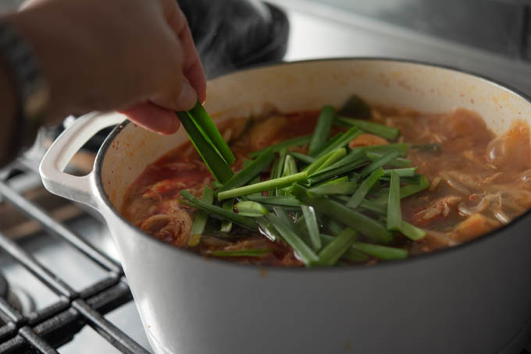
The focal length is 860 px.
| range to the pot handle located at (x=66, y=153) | 20 inches |
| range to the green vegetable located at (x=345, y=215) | 19 inches |
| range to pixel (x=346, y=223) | 19 inches |
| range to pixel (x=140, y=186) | 23 inches |
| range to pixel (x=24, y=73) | 14 inches |
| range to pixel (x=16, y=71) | 14 inches |
